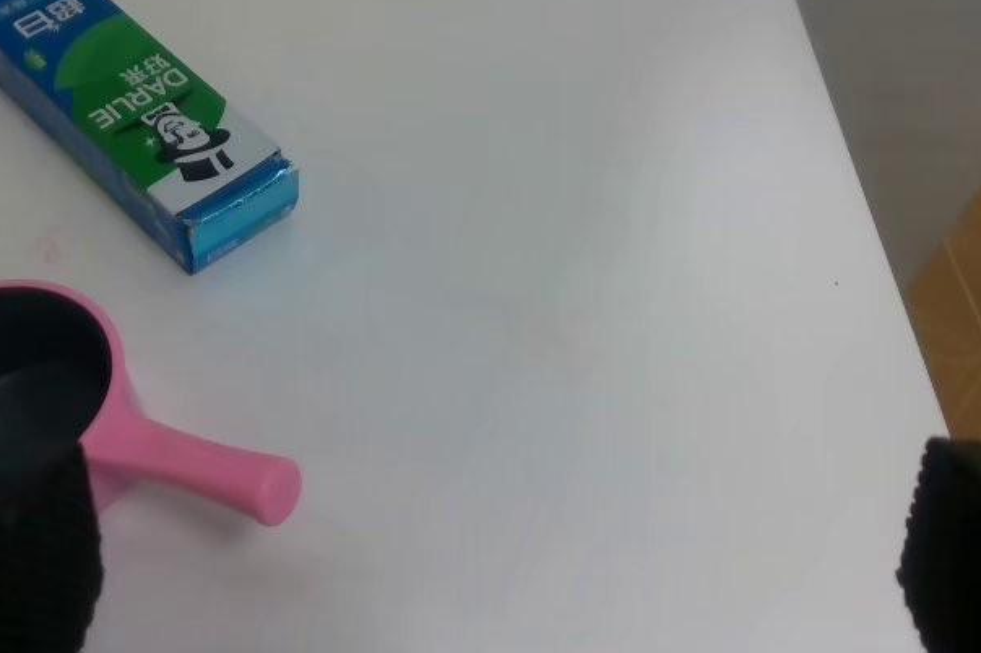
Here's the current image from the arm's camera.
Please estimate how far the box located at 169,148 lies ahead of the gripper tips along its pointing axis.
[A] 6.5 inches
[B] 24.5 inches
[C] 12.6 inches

C

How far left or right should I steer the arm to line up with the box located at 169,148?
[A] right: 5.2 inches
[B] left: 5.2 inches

B

